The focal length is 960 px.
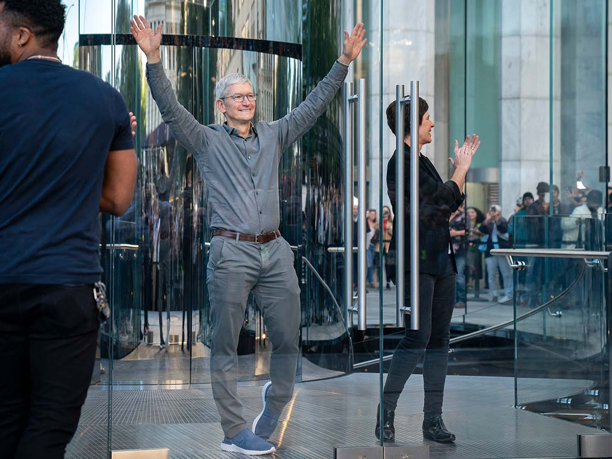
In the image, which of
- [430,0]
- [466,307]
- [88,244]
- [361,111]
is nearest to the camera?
[88,244]

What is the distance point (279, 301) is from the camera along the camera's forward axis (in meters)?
3.69

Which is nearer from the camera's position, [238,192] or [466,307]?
[238,192]

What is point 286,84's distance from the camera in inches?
162

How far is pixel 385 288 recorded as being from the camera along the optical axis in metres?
3.68

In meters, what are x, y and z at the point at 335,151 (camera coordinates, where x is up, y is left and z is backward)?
(0.34, -0.13, -4.14)

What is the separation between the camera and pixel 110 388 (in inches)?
137

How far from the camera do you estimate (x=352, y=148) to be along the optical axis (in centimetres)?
368

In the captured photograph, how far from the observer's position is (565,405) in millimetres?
4101

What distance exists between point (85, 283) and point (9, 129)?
15.5 inches

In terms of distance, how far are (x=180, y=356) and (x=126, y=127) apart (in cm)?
187

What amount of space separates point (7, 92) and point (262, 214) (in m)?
1.52

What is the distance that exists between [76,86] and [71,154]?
6.6 inches

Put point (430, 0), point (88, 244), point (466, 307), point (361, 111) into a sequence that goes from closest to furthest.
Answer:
point (88, 244) → point (361, 111) → point (430, 0) → point (466, 307)

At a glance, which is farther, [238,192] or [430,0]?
[430,0]

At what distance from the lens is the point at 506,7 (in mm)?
4103

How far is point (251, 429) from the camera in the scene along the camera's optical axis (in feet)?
12.0

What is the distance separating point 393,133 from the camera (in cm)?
365

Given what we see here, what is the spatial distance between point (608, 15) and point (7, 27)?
2.83 m

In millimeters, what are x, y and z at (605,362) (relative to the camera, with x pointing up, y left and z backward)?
(-577, -1295, -4161)

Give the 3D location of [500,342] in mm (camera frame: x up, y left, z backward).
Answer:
(-642, -1097, -5429)

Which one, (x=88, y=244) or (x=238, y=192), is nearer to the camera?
(x=88, y=244)

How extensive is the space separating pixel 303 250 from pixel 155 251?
66 centimetres
